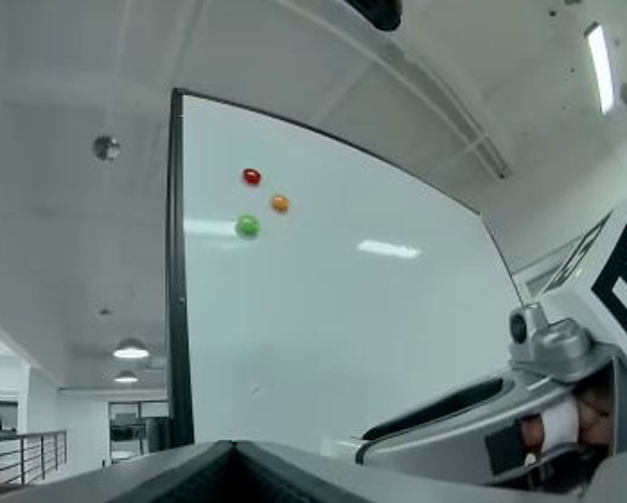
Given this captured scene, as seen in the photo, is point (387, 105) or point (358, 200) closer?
point (358, 200)

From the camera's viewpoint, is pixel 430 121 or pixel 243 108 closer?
pixel 243 108

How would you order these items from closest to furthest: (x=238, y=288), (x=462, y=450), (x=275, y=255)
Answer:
(x=462, y=450)
(x=238, y=288)
(x=275, y=255)

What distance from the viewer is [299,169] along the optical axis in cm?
49.7

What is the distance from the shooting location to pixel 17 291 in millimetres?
1726

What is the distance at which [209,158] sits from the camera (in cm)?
38.6

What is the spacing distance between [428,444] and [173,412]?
0.627ft

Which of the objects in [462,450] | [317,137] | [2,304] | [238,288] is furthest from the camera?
[2,304]

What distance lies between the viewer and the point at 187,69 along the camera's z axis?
71.48 inches

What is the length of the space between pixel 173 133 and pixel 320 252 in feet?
0.950

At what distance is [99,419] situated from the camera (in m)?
3.058

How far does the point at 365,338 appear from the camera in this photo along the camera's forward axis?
35.8 cm

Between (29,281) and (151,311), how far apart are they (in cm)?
189.2

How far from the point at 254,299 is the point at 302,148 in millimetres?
373

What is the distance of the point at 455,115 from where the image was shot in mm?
2862

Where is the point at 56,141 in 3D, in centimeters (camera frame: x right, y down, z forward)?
(-202.3, -107.9, 161.2)

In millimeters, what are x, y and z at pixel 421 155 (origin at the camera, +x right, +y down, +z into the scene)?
(1307, -1160, 3351)

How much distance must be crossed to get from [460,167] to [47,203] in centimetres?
486.5

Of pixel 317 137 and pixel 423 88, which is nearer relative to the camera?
pixel 317 137

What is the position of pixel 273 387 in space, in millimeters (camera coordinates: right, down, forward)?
(-35, 134, 245)

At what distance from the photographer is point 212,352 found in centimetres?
22.9

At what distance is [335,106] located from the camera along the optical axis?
2557mm

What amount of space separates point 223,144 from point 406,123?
2986 millimetres
